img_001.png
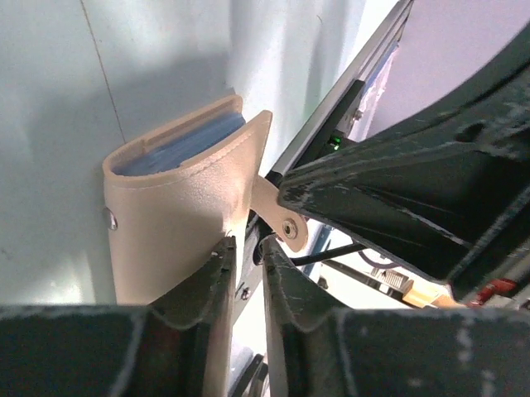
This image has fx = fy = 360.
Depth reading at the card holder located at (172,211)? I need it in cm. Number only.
10.4
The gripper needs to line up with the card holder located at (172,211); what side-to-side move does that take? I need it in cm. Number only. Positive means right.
-2.2
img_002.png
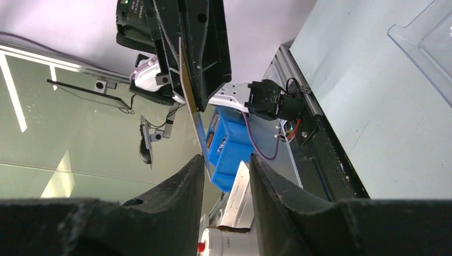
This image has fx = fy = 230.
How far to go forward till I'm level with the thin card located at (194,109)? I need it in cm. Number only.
4.1
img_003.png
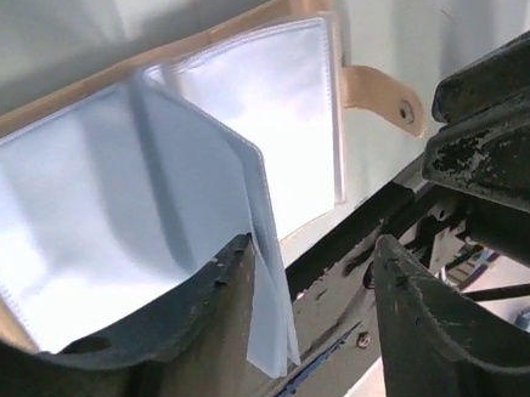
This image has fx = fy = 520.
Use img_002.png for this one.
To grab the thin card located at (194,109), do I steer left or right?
left
